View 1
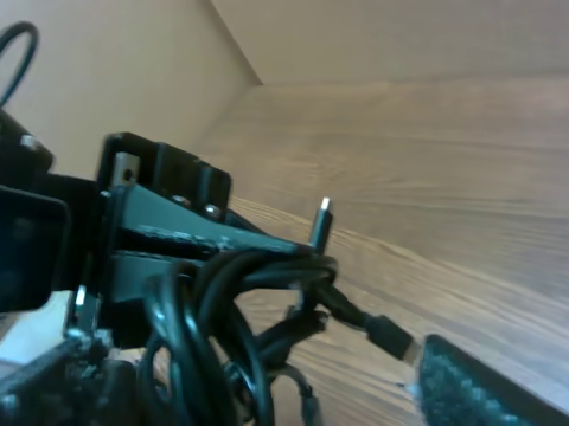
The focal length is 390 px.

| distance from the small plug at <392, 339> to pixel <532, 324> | 32.0 centimetres |
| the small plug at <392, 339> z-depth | 18.8 centimetres |
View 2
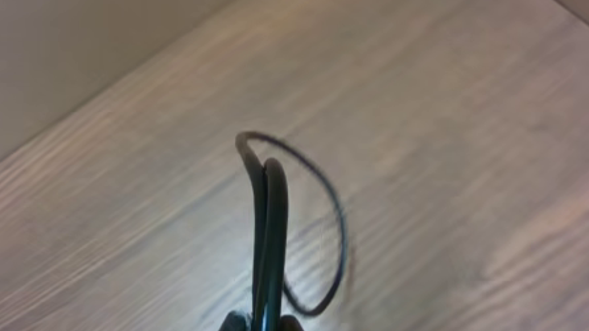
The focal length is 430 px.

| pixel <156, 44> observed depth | 45.8 centimetres |
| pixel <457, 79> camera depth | 42.8 centimetres |
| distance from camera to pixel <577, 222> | 37.3 centimetres |
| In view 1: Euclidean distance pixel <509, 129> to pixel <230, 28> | 75.9 centimetres |
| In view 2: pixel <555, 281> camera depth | 35.7 centimetres |
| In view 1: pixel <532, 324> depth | 41.9 centimetres |
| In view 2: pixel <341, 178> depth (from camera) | 40.1 centimetres |
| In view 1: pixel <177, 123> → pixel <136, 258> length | 97.2 centimetres |
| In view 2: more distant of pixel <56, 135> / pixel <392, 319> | Pixel <56, 135> |
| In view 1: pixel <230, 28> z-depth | 103.7 centimetres |
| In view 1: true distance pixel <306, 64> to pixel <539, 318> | 75.7 centimetres |
